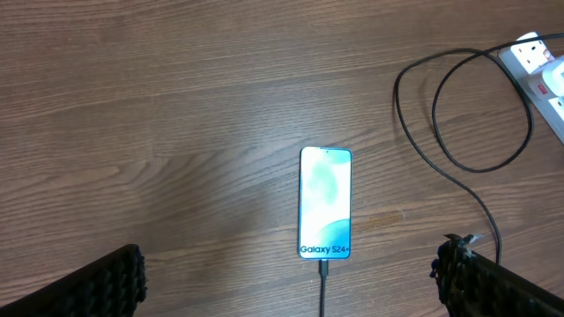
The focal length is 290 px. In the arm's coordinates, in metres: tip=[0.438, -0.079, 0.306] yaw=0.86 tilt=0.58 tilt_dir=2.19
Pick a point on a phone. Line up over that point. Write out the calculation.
Phone: at (326, 162)
Where the gripper would land: (245, 205)
Error right in the picture ≈ 0.114 m
Error up in the picture ≈ 0.062 m
Picture right, in the arm's axes = (cos(yaw), sin(yaw)) = (cos(0.86), sin(0.86)) = (0.652, 0.758)
Picture up, in the arm's axes = (-sin(yaw), cos(yaw)) = (-0.758, 0.652)
Move = error right · picture right + error up · picture up = 0.114 · (0.652, 0.758) + 0.062 · (-0.758, 0.652) = (0.027, 0.127) m
New position = tip + move = (0.438, -0.079) + (0.027, 0.127) = (0.465, 0.048) m
Distance to move = √(0.027² + 0.127²) = 0.130 m
Lined up already (within 0.02 m)? 0.130 ≥ 0.02, so no
